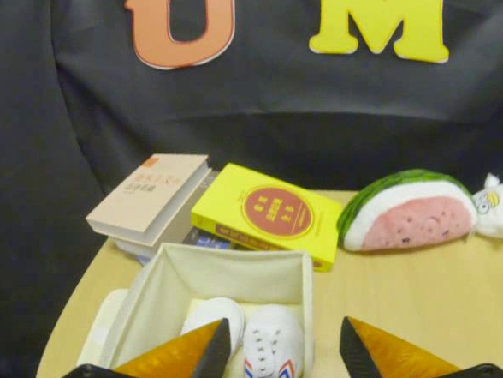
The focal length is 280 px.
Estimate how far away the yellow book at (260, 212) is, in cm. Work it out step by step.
Real size ≈ 21.1 cm
Edges: (204, 193), (337, 239)
Size in the image = sqrt((337 - 204)^2 + (239 - 193)^2) = 141 px
Depth = focal length * real size / size in the image = 280 * 21.1 / 141 = 41.9 cm
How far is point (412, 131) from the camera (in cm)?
58.7
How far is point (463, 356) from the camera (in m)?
0.238
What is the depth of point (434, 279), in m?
0.361
